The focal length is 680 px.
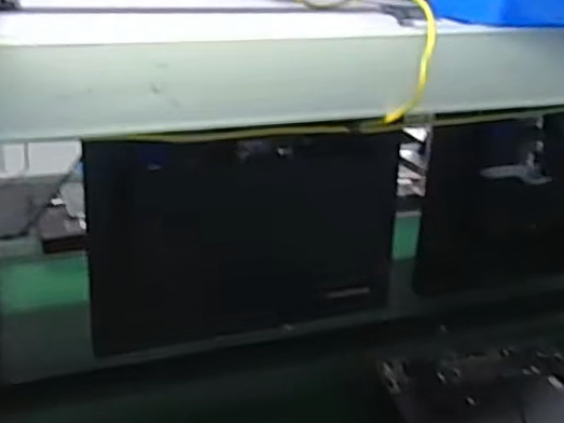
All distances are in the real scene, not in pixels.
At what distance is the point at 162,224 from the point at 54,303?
13.97 inches

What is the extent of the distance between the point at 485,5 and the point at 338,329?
50.1cm

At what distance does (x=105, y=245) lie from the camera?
0.708 metres

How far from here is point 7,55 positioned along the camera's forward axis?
12.73 inches

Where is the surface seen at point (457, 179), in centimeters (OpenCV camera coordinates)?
(21.2, -4.0, 83.4)

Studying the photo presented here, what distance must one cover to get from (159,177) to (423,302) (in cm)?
39.6

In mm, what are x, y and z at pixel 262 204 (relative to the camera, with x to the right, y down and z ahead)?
(-22, -9, 736)

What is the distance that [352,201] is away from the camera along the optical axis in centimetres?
78.4

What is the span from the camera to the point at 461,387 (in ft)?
2.573

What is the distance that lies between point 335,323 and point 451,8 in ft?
1.519

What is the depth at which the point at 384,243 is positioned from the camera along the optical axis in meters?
0.836

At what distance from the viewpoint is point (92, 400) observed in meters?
0.789

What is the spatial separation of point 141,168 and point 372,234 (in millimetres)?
298

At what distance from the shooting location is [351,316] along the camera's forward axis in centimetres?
84.1

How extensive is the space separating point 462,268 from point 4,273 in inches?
25.83

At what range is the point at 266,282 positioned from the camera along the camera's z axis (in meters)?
0.785

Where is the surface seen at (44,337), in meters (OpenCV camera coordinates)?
(-0.309, 0.162, 0.889)

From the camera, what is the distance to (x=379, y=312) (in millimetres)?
860
